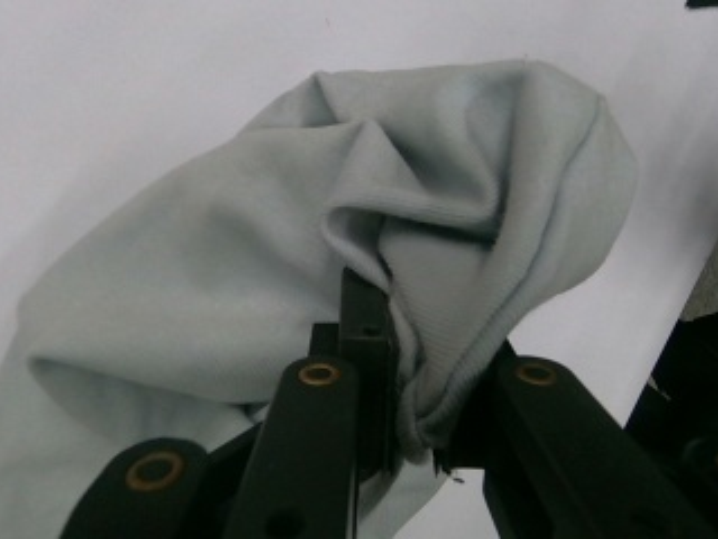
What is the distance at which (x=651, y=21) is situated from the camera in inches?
12.76

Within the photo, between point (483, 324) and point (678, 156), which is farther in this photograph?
point (678, 156)

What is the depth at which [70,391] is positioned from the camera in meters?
0.200

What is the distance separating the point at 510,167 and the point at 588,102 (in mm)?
18

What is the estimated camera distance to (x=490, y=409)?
0.078m

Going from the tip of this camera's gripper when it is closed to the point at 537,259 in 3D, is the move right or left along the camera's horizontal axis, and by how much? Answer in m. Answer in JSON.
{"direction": "right", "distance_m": 0.023}

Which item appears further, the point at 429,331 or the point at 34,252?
the point at 34,252

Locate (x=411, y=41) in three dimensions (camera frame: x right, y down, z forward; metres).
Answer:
(0.032, -0.139, 0.298)

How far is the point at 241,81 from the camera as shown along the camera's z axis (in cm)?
27.8

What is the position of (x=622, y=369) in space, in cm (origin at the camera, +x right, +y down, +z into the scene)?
(15.4, 5.8, 28.5)

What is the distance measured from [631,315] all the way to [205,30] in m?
0.301

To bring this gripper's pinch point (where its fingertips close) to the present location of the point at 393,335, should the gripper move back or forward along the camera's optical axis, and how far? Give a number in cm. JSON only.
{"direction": "back", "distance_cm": 2.5}

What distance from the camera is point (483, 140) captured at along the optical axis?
9.3cm

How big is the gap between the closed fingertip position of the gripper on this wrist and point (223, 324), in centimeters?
6.6

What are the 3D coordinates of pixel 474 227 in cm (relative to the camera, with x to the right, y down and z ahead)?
(2.2, -0.8, 9.2)

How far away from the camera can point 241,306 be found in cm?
15.4

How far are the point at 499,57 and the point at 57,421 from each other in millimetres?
313

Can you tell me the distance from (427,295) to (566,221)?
28mm

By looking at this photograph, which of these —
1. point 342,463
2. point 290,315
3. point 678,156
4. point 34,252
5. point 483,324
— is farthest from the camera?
point 678,156

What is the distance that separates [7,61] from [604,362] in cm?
37.4

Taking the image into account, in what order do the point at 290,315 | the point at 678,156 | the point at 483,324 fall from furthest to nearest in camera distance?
the point at 678,156
the point at 290,315
the point at 483,324

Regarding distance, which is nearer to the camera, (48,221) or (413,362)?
(413,362)

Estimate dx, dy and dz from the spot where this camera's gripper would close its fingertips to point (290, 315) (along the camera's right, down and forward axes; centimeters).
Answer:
(-2.8, 0.6, 3.0)

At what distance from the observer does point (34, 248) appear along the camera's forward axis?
248 mm

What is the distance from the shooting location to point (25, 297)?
0.225 metres

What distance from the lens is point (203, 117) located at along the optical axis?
0.271 metres

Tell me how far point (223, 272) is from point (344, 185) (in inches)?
2.93
